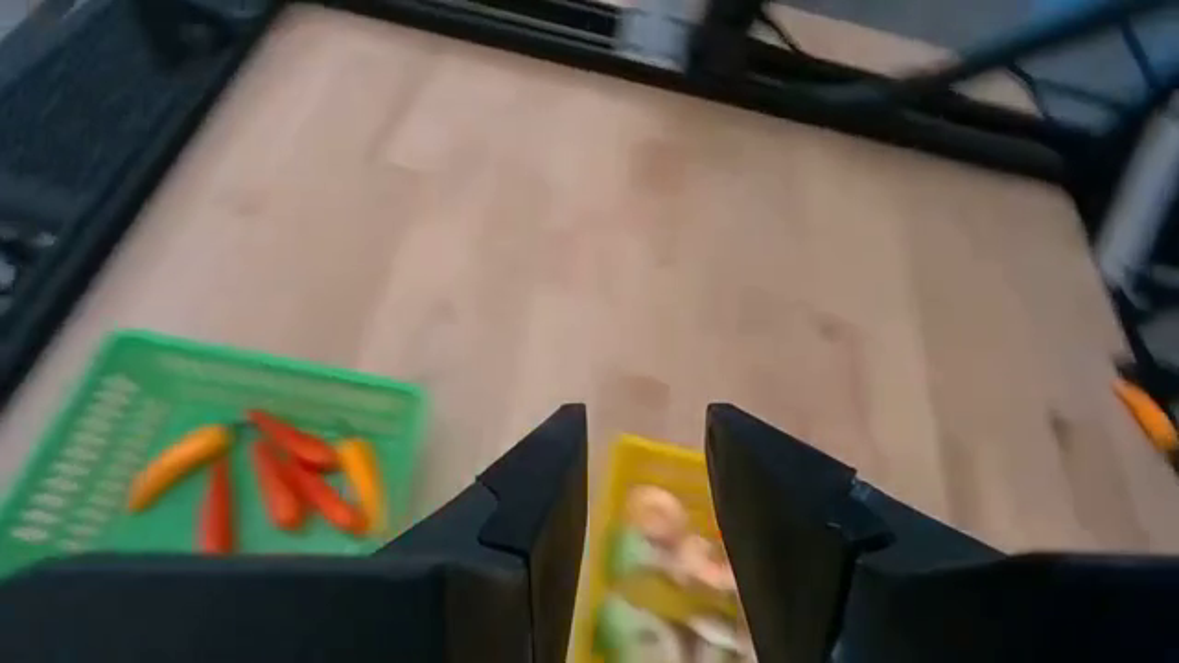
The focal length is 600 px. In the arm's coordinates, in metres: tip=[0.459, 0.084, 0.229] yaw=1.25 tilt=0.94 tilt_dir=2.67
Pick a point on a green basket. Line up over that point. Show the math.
Green basket: at (166, 385)
Spot straight below the gripper: (528, 621)
Offset right in the picture ≈ -0.192 m
Offset up in the picture ≈ 0.101 m
Picture right, in the arm's axes = (cos(yaw), sin(yaw)) = (cos(1.25), sin(1.25)) = (0.315, 0.949)
Picture up, in the arm's axes = (-sin(yaw), cos(yaw)) = (-0.949, 0.315)
Move = offset right × picture right + offset up × picture up = -0.192 × (0.315, 0.949) + 0.101 × (-0.949, 0.315) = (-0.156, -0.150) m
Goal = tip + move = (0.459, 0.084) + (-0.156, -0.150) = (0.303, -0.066) m
Length of the move = √((-0.156)² + (-0.150)²) = 0.216 m
Lined up to begin with (within 0.02 m)? 0.216 ≥ 0.02, so no
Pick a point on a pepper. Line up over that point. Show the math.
Pepper: at (203, 444)
Spot straight below the gripper: (528, 621)
Offset right in the picture ≈ -0.166 m
Offset up in the picture ≈ 0.072 m
Picture right, in the arm's axes = (cos(yaw), sin(yaw)) = (cos(1.25), sin(1.25)) = (0.315, 0.949)
Picture up, in the arm's axes = (-sin(yaw), cos(yaw)) = (-0.949, 0.315)
Move = offset right × picture right + offset up × picture up = -0.166 × (0.315, 0.949) + 0.072 × (-0.949, 0.315) = (-0.121, -0.135) m
Goal = tip + move = (0.459, 0.084) + (-0.121, -0.135) = (0.338, -0.051) m
Length of the move = √((-0.121)² + (-0.135)²) = 0.181 m
Lined up to begin with (within 0.02 m)? 0.181 ≥ 0.02, so no
